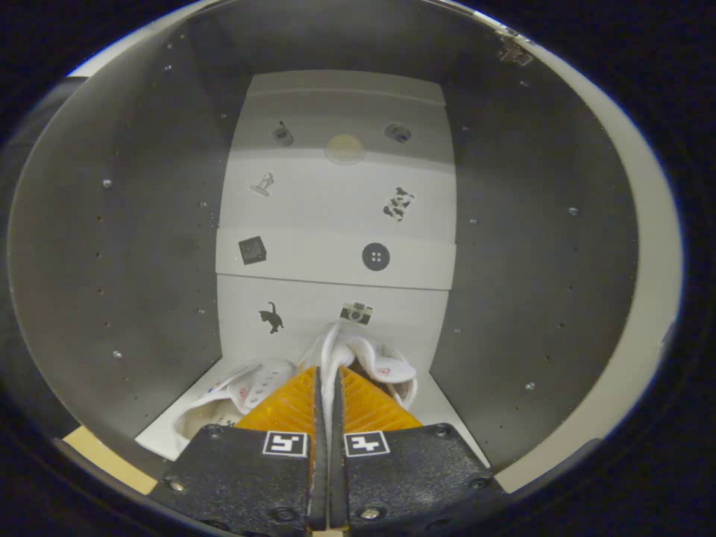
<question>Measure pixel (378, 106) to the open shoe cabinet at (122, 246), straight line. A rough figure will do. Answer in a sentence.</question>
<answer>The estimated distance from the open shoe cabinet at (122, 246) to pixel (378, 106) is 41 centimeters.</answer>
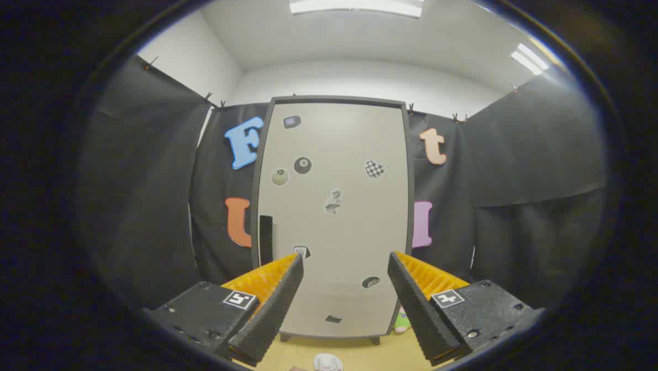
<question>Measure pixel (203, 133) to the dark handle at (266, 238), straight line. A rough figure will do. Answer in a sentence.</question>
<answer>The estimated distance from the dark handle at (266, 238) to pixel (203, 133) is 136 centimeters.</answer>
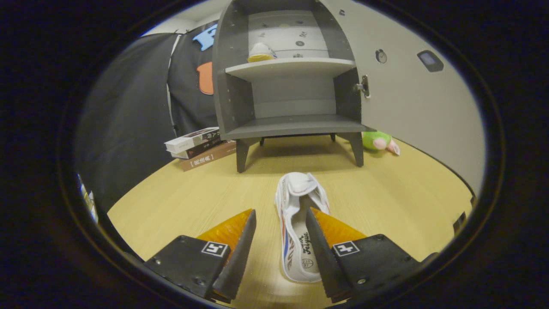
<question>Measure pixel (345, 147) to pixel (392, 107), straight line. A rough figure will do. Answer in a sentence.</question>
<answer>The estimated distance from pixel (392, 107) to pixel (345, 147) is 34 centimeters.</answer>
